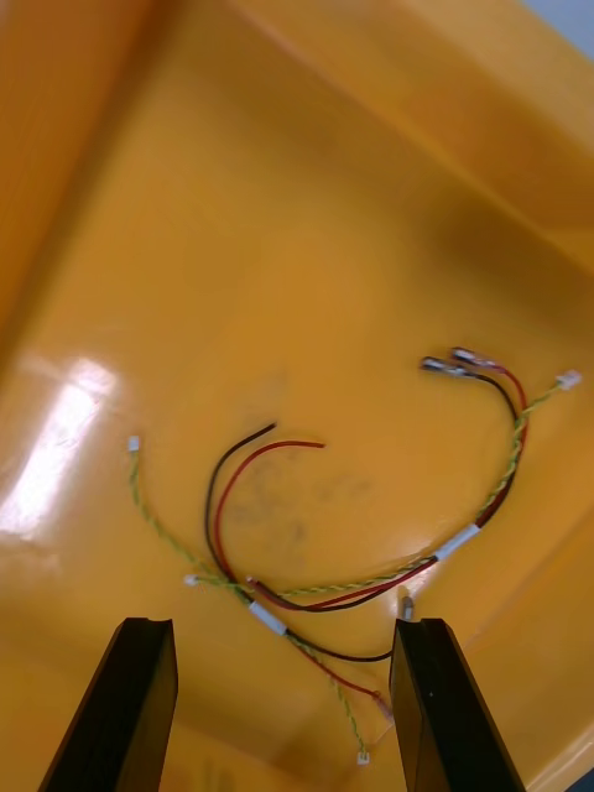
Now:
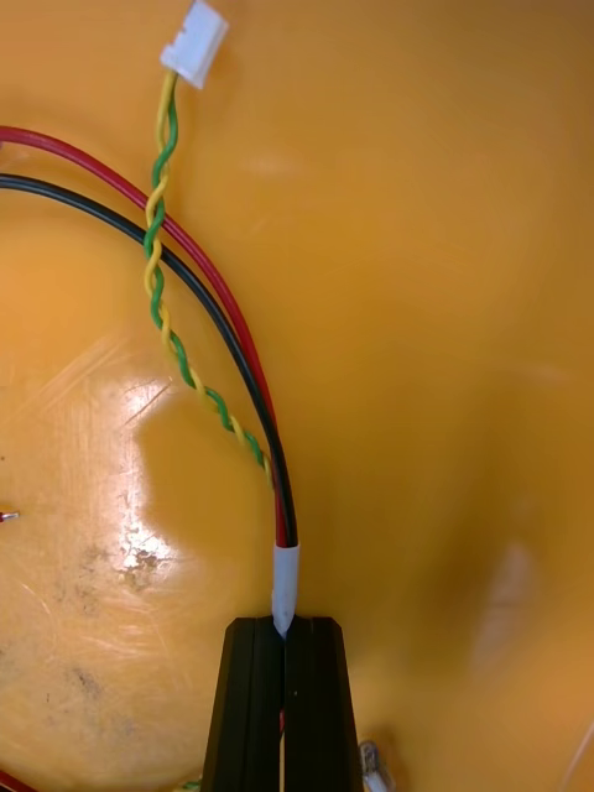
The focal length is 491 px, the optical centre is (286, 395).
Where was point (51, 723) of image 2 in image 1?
[276, 540]
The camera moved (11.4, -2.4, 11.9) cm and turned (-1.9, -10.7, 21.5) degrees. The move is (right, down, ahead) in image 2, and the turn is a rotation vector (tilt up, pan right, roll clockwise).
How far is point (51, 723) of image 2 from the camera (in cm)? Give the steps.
Same point in image 1: (276, 540)
Lens distortion: small
Without the rotation = (276, 540) rotated by (1.9, 10.7, -21.5) degrees = (418, 502)
Parallax in x = 418 - 51 = 367 px
Pixels from centre = 418 - 286 = 132 px
Depth = (focal length * move right - pixels from centre * move ahead) / parallax = (491 * 11.4 - 132 * 11.9) / 367 = (5597.4 - 1570.8) / 367 = 4026.6 / 367 = 11.0 cm
